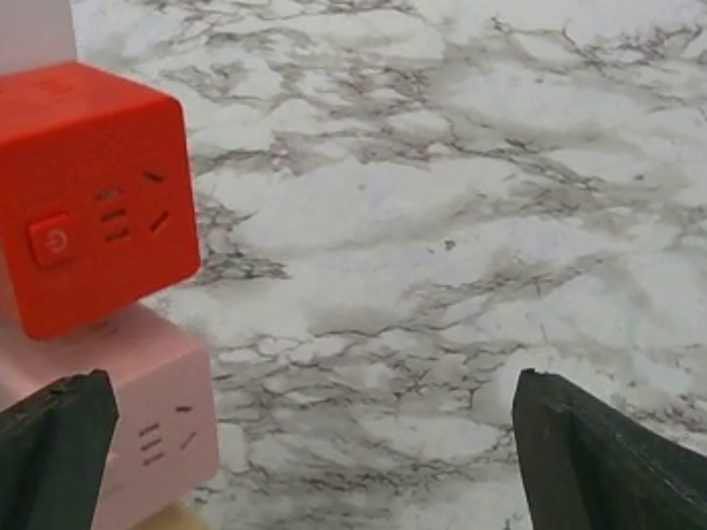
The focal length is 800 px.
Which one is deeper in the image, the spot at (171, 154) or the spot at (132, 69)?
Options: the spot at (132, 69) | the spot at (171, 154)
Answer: the spot at (132, 69)
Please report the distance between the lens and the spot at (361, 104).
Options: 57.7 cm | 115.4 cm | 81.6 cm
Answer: 57.7 cm
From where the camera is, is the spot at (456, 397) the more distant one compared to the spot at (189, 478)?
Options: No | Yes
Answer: Yes
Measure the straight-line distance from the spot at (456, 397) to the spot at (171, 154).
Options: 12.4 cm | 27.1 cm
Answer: 27.1 cm
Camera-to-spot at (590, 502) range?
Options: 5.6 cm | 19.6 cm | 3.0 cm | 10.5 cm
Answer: 10.5 cm
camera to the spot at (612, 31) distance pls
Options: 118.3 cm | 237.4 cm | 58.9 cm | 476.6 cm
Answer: 58.9 cm
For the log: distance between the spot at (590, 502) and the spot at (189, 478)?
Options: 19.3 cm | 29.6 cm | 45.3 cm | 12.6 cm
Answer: 19.3 cm
